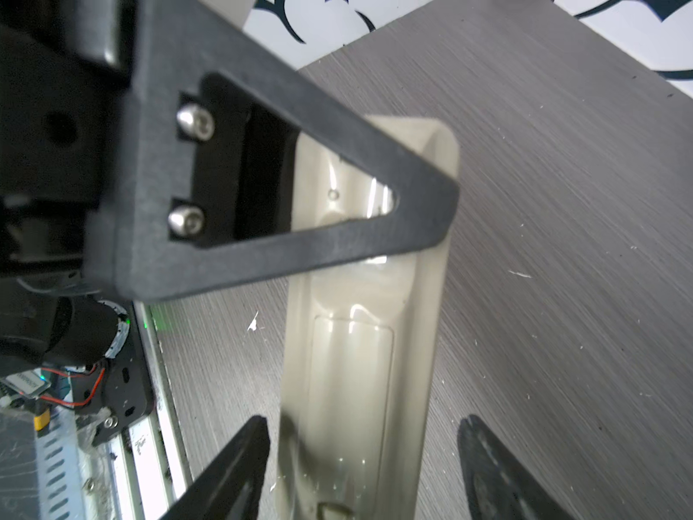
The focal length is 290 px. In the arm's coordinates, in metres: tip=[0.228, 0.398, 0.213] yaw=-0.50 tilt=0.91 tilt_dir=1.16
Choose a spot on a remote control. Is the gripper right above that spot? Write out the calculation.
Remote control: pixel (363, 360)
Where the gripper would land: (361, 429)
Gap right in the picture ≈ 0.004 m
Gap up in the picture ≈ 0.018 m
Picture right, in the arm's axes = (cos(yaw), sin(yaw)) = (cos(-0.50), sin(-0.50)) = (0.878, -0.479)
Picture up, in the arm's axes = (-sin(yaw), cos(yaw)) = (0.479, 0.878)
Move = gap right * picture right + gap up * picture up = 0.004 * (0.878, -0.479) + 0.018 * (0.479, 0.878) = (0.012, 0.014) m
New position = tip + move = (0.228, 0.398) + (0.012, 0.014) = (0.240, 0.412) m
Distance to move = sqrt(0.012^2 + 0.014^2) = 0.018 m
Lined up (within 0.02 m)? 0.018 < 0.02, so yes
